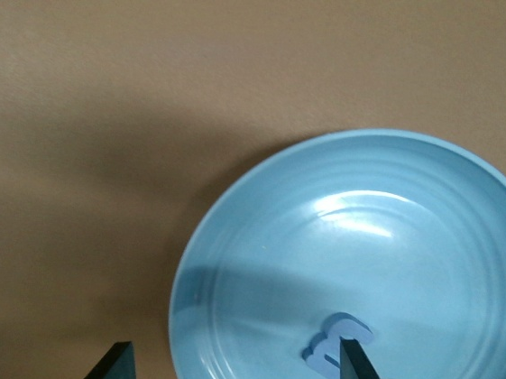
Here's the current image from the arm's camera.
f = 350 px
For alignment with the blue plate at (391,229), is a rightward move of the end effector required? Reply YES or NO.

YES

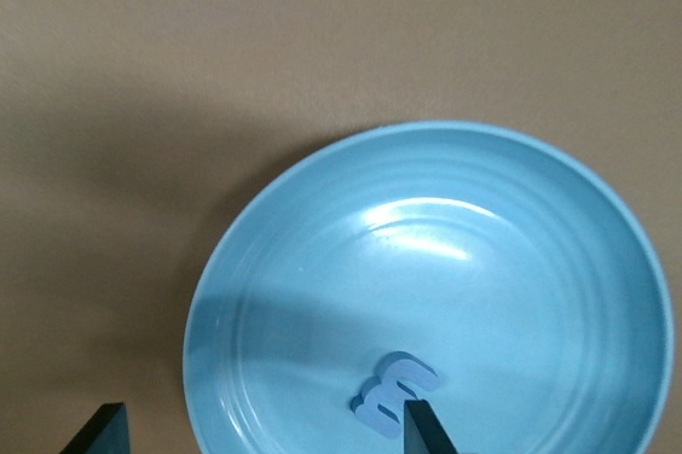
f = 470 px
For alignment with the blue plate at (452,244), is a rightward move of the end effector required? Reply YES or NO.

YES

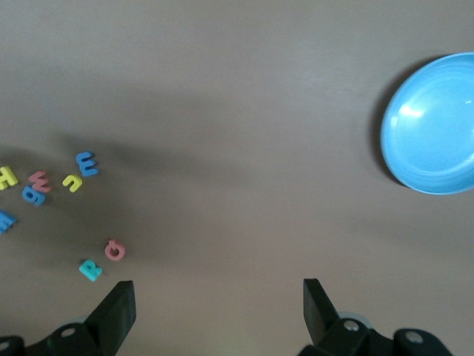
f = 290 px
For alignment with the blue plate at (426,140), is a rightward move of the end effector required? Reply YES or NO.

YES

